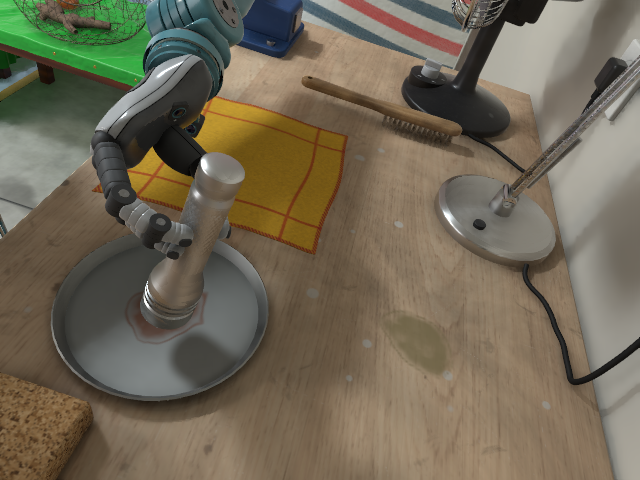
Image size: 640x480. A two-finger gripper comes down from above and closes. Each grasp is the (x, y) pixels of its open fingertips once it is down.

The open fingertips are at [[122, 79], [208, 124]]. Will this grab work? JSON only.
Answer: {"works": true}

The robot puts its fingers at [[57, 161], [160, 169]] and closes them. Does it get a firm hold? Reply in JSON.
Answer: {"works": true}

